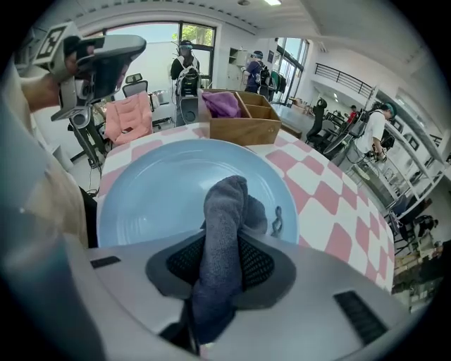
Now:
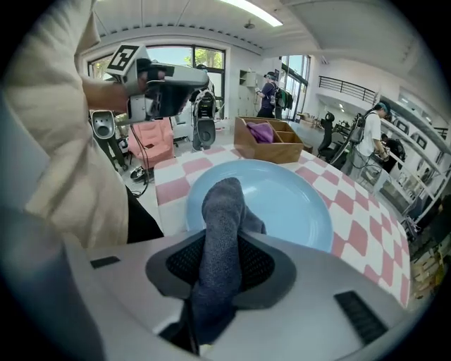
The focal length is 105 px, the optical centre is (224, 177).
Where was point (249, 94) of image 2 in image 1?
[238, 74]
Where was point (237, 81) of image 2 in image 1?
[227, 59]
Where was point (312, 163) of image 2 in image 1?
[293, 146]
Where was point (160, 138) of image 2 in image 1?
[139, 120]
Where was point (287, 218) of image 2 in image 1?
hidden
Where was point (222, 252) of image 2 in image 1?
on the gripper
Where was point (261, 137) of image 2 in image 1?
[218, 110]
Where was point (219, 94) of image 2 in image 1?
[207, 73]
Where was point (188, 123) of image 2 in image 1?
[171, 103]
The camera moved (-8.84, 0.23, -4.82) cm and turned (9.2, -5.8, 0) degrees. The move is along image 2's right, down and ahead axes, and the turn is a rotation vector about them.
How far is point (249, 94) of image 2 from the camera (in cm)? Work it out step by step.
Match in image 1: (238, 74)
Lens distortion: too large to triangulate
Depth ≈ 243.3 cm
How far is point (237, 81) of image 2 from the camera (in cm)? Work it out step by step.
Match in image 1: (227, 59)
Lens distortion: too large to triangulate
Depth ≈ 214.1 cm
